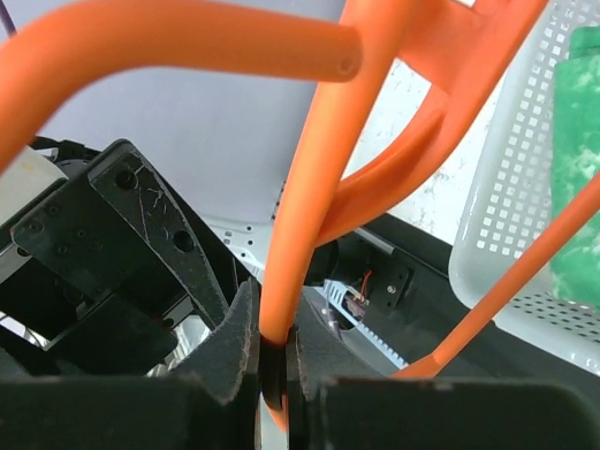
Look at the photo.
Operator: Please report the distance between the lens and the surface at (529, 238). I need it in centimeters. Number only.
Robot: 41.8
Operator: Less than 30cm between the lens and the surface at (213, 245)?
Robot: Yep
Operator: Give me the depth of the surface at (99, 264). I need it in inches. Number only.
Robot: 7.6
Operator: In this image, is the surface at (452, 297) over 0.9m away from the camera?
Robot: Nope
